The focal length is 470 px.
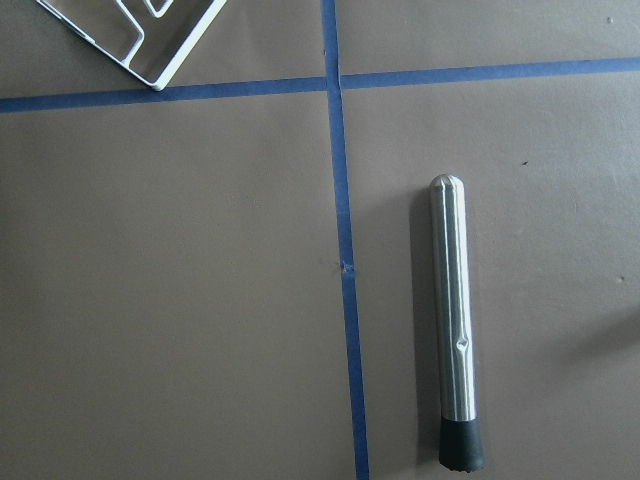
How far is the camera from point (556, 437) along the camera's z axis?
0.355 meters

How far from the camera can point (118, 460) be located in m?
0.340

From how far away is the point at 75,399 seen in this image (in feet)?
1.104

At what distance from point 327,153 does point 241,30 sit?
105 millimetres

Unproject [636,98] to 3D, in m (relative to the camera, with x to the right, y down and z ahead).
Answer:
(0.235, -0.107, 0.344)

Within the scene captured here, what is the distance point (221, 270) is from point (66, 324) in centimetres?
11.7

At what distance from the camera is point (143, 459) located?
341mm

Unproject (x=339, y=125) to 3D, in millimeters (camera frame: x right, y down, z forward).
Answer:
(14, -84, 335)

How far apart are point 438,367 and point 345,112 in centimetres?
20.0

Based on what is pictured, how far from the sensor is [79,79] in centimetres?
32.4

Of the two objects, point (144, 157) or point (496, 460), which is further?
point (496, 460)

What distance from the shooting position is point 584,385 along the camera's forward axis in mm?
354

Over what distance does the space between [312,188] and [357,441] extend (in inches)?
7.54

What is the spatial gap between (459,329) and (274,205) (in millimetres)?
158

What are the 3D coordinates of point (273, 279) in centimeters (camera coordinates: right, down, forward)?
(-3.4, 2.7, 33.9)

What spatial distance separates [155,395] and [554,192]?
329 millimetres

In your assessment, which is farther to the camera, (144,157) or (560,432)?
(560,432)

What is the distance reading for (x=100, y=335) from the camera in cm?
33.5

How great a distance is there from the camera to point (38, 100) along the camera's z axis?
1.062 ft

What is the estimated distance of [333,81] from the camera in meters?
0.333
